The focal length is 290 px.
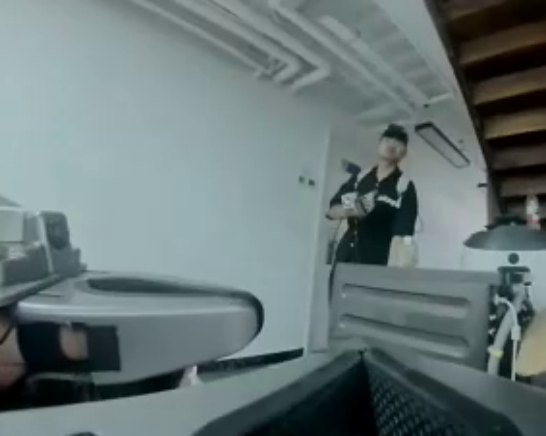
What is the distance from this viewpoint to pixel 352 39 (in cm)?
172.7

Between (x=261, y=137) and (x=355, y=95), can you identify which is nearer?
(x=261, y=137)

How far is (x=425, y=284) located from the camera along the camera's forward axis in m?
0.666

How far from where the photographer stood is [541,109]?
50.59 inches

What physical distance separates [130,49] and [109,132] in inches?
22.85

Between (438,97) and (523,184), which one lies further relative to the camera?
(438,97)

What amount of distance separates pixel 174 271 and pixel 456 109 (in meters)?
3.194

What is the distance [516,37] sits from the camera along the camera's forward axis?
109.6 cm

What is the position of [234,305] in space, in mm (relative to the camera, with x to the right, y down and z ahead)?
(-18, 40, 134)

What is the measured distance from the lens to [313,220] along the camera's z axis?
258.5 centimetres

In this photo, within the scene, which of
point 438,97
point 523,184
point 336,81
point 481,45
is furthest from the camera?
point 336,81

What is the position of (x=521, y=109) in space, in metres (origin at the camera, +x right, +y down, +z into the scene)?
(1.608, -0.745, 1.392)

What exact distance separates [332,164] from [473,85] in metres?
1.456

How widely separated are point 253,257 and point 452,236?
308.0 centimetres

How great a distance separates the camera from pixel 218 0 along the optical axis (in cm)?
158.4

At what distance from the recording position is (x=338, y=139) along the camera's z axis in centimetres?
274.7

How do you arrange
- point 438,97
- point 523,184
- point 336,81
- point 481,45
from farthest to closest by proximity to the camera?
point 336,81 → point 438,97 → point 523,184 → point 481,45

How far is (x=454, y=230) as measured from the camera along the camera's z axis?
3723 mm

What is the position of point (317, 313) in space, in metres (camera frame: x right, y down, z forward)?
(0.372, 0.864, 2.560)

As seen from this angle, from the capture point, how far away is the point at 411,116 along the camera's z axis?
2616 mm

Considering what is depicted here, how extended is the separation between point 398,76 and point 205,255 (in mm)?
1964

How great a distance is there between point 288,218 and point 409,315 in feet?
5.885

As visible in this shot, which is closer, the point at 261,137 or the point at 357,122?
the point at 261,137
